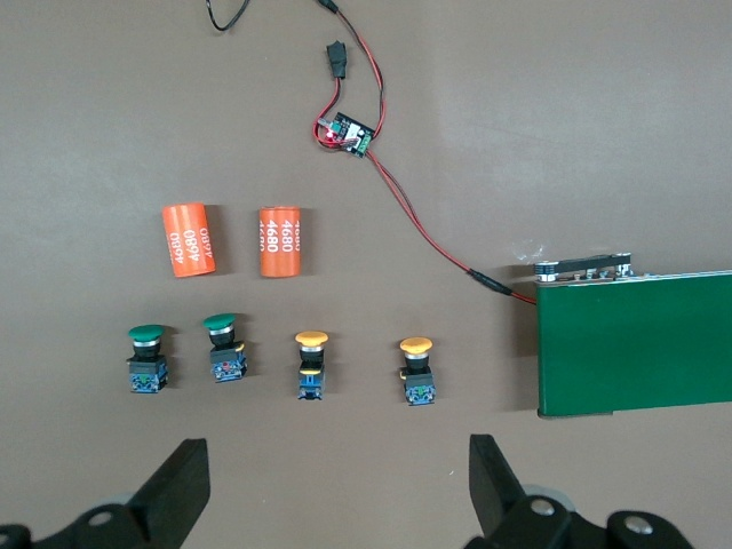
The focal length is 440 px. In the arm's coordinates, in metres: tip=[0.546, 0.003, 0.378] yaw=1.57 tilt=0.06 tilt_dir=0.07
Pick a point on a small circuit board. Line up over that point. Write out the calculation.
Small circuit board: pixel (347, 130)
Spot straight below the gripper: (360, 284)
Error right in the image ≈ -0.011 m
Error up in the image ≈ 0.183 m
Image right, in the arm's axes = (cos(yaw), sin(yaw)) = (cos(1.57), sin(1.57)) = (0.001, 1.000)
Image up, in the arm's axes = (-sin(yaw), cos(yaw)) = (-1.000, 0.001)
Move = error right × image right + error up × image up = -0.011 × (0.001, 1.000) + 0.183 × (-1.000, 0.001) = (-0.183, -0.011) m
Goal = tip + move = (0.546, 0.003) + (-0.183, -0.011) = (0.363, -0.008) m
Distance to move = √((-0.183)² + (-0.011)²) = 0.183 m
Lined up before the move (within 0.02 m)? 0.183 ≥ 0.02, so no
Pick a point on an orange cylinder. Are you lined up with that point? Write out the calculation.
Orange cylinder: pixel (184, 220)
Spot straight below the gripper: (360, 284)
Error right in the image ≈ -0.195 m
Error up in the image ≈ 0.084 m
Image right, in the arm's axes = (cos(yaw), sin(yaw)) = (cos(1.57), sin(1.57)) = (0.001, 1.000)
Image up, in the arm's axes = (-sin(yaw), cos(yaw)) = (-1.000, 0.001)
Move = error right × image right + error up × image up = -0.195 × (0.001, 1.000) + 0.084 × (-1.000, 0.001) = (-0.084, -0.195) m
Goal = tip + move = (0.546, 0.003) + (-0.084, -0.195) = (0.462, -0.192) m
Distance to move = √((-0.084)² + (-0.195)²) = 0.212 m
Lined up (within 0.02 m)? 0.212 ≥ 0.02, so no
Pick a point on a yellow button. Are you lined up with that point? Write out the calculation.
Yellow button: pixel (305, 337)
Spot straight below the gripper: (360, 284)
Error right in the image ≈ -0.066 m
Error up in the image ≈ -0.060 m
Image right, in the arm's axes = (cos(yaw), sin(yaw)) = (cos(1.57), sin(1.57)) = (0.001, 1.000)
Image up, in the arm's axes = (-sin(yaw), cos(yaw)) = (-1.000, 0.001)
Move = error right × image right + error up × image up = -0.066 × (0.001, 1.000) + (-0.060) × (-1.000, 0.001) = (0.060, -0.066) m
Goal = tip + move = (0.546, 0.003) + (0.060, -0.066) = (0.606, -0.063) m
Distance to move = √(0.060² + (-0.066)²) = 0.089 m
Lined up (within 0.02 m)? 0.089 ≥ 0.02, so no
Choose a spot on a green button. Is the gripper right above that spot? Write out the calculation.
Green button: pixel (149, 332)
Spot straight below the gripper: (360, 284)
Error right in the image ≈ -0.255 m
Error up in the image ≈ -0.049 m
Image right, in the arm's axes = (cos(yaw), sin(yaw)) = (cos(1.57), sin(1.57)) = (0.001, 1.000)
Image up, in the arm's axes = (-sin(yaw), cos(yaw)) = (-1.000, 0.001)
Move = error right × image right + error up × image up = -0.255 × (0.001, 1.000) + (-0.049) × (-1.000, 0.001) = (0.049, -0.255) m
Goal = tip + move = (0.546, 0.003) + (0.049, -0.255) = (0.595, -0.252) m
Distance to move = √(0.049² + (-0.255)²) = 0.260 m
Lined up (within 0.02 m)? 0.260 ≥ 0.02, so no
